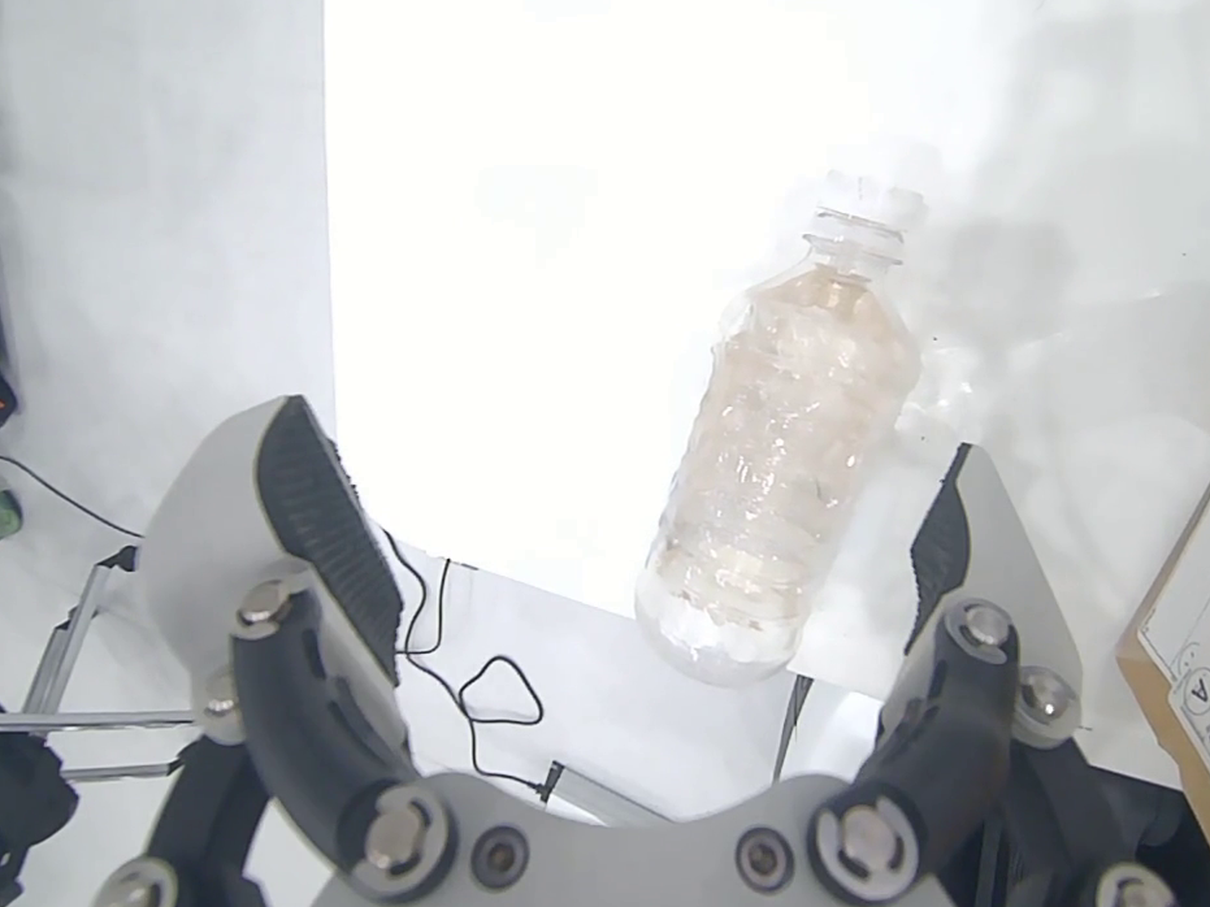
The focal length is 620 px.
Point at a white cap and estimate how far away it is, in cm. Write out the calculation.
Location: (859, 198)
Edge pixels: (822, 186), (923, 216)
Apparent size = √((923 - 822)² + (216 - 186)²) = 105 px
True size ≈ 3.6 cm
Distance = focal length × true size / apparent size = 620 × 3.6 / 105 = 21.3 cm
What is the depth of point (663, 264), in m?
0.247
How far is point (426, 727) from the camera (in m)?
1.311
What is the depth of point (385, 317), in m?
0.295
